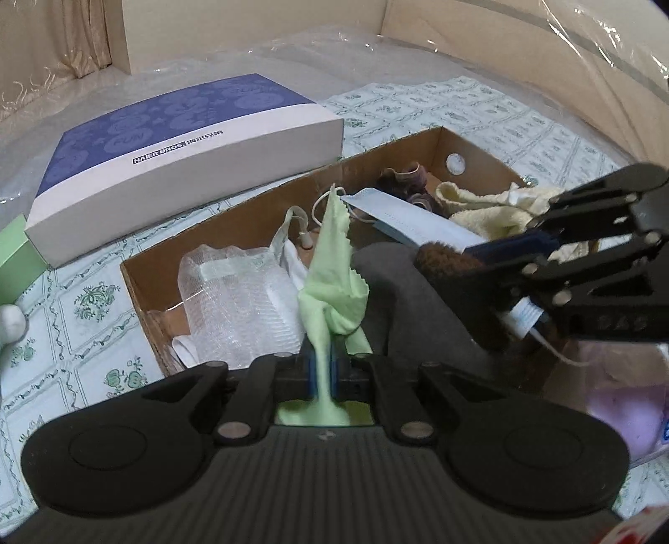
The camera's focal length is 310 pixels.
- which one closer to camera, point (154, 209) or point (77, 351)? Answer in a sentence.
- Depth-wise, of point (154, 209) and point (77, 351), the nearer is point (77, 351).
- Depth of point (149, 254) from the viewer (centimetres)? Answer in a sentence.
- Measured from the camera, point (149, 254) is 17 centimetres away.
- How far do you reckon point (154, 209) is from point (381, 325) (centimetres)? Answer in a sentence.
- From point (154, 209) to point (381, 325) it is 24 centimetres.
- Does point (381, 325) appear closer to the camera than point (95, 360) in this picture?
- Yes.
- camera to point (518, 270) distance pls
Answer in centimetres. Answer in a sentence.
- In camera coordinates, point (518, 270) has a depth of 12 centimetres.
